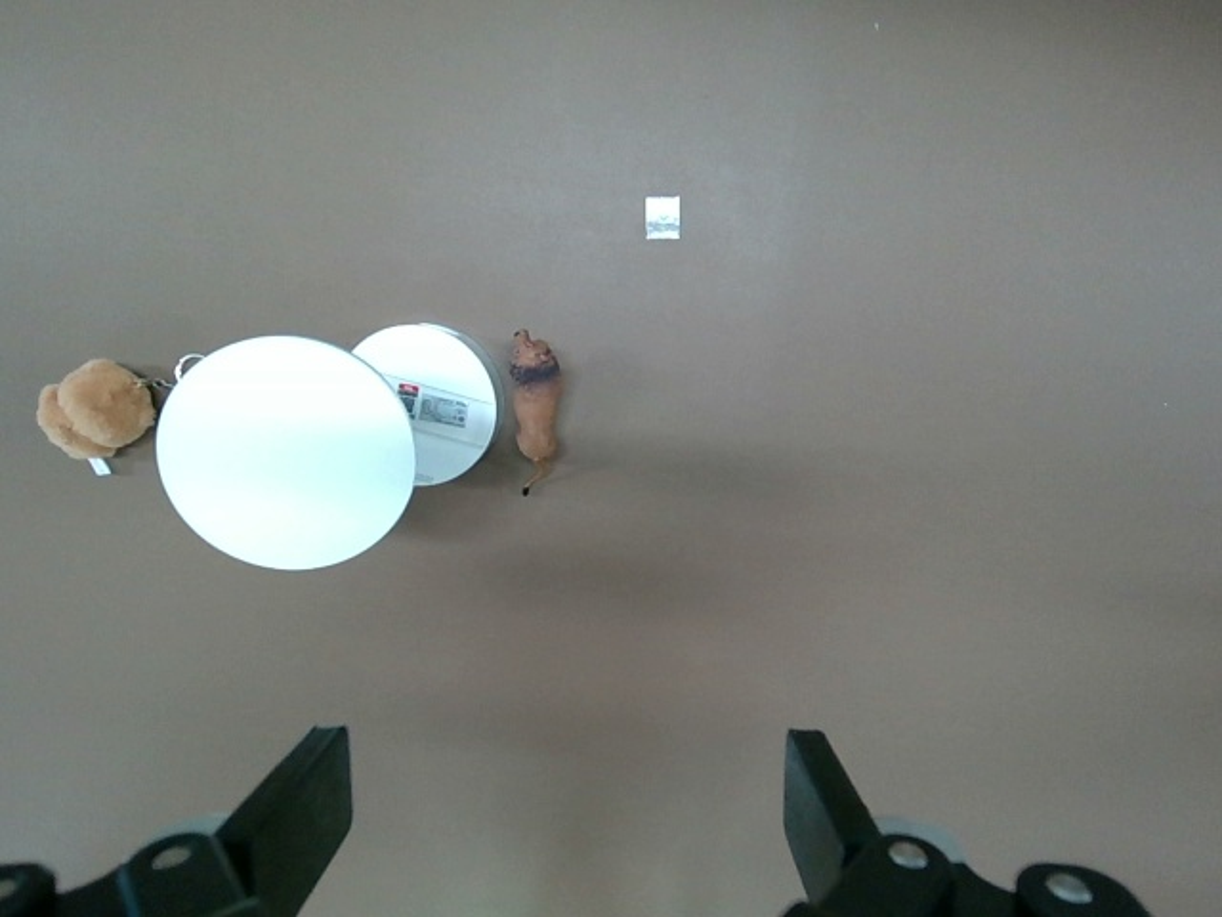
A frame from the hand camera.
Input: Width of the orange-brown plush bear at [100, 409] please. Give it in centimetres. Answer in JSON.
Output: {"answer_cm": 7.6}
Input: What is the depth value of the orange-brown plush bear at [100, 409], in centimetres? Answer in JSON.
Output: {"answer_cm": 52.8}
